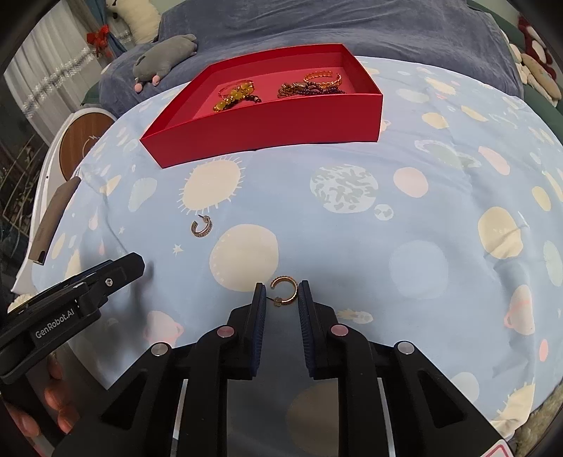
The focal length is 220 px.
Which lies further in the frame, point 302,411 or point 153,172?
point 153,172

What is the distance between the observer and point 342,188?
156 mm

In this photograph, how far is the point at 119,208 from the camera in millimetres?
208

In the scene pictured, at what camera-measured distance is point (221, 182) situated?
18.5 cm

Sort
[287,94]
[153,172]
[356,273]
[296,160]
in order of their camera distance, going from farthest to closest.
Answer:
1. [287,94]
2. [153,172]
3. [296,160]
4. [356,273]

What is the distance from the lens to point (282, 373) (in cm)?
10.4

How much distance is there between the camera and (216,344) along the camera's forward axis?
0.07 metres

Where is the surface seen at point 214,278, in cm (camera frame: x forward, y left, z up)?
(14.1, 4.6, -2.8)

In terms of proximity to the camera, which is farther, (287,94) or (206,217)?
(287,94)

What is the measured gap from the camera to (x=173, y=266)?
153 millimetres

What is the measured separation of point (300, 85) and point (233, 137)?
13.6 cm

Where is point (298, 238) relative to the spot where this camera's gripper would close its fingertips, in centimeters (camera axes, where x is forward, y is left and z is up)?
(1.4, -0.9, 3.5)

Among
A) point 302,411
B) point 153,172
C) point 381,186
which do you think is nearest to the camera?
point 302,411

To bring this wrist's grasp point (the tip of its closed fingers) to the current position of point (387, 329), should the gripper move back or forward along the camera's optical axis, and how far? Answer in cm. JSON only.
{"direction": "back", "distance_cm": 2.6}

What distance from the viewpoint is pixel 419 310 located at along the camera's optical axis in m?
0.10

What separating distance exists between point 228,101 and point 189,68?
0.84 m

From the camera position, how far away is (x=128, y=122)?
1.287 feet

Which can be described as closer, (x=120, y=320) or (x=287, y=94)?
(x=120, y=320)

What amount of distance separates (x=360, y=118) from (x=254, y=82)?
0.24m

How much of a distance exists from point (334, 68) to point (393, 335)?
0.39m

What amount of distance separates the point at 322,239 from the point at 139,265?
13.3 cm

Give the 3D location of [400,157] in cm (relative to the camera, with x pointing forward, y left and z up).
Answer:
(16.0, -10.2, 6.9)

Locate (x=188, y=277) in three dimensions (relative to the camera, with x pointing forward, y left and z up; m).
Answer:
(0.146, 0.068, -0.029)

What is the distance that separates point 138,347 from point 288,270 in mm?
130

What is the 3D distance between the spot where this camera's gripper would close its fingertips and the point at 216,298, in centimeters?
4.4

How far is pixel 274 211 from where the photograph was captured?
0.518 feet

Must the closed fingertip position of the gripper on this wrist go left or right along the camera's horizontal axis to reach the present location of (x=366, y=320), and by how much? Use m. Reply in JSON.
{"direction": "right", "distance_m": 0.046}
